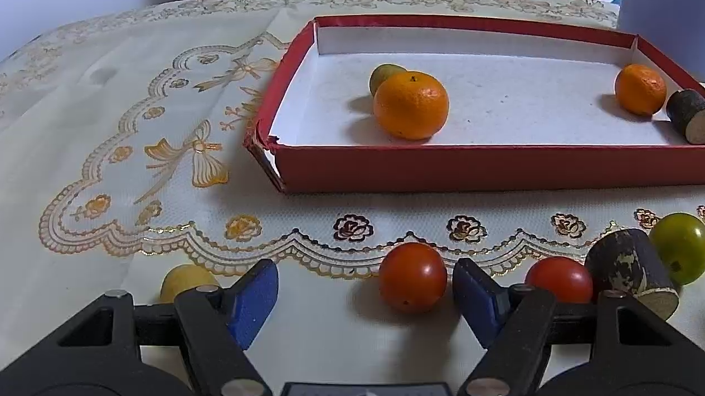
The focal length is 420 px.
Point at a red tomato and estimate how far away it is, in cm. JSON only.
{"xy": [412, 270], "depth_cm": 15.0}
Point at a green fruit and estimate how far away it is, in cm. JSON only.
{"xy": [681, 240], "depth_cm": 14.6}
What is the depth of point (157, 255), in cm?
17.7
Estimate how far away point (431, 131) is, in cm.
24.2
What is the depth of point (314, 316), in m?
0.16
